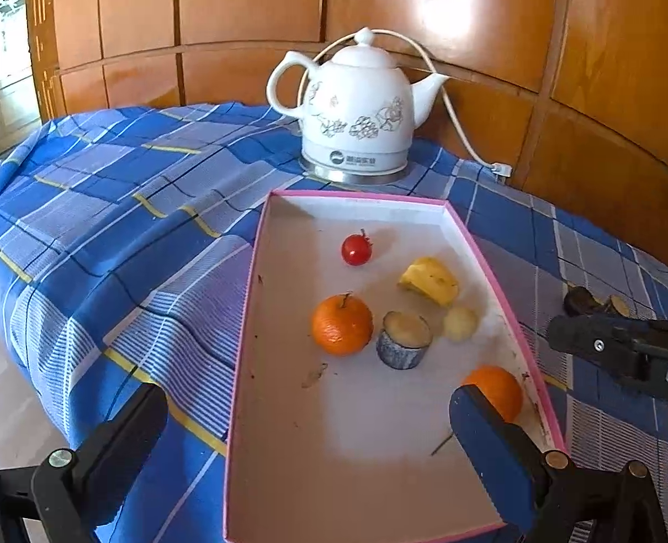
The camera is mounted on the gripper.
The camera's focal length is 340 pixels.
From the surface at column 247, row 130 to the surface at column 408, row 310 it is 45.3 cm.
The surface at column 582, row 291 lies at roughly 27.5 cm from the camera.
Between the surface at column 386, row 530 and the surface at column 41, row 165, the one more in the foreground is the surface at column 386, row 530.
The direct distance between the surface at column 370, row 57 and the surface at column 41, row 165 works out to 63.6 cm.
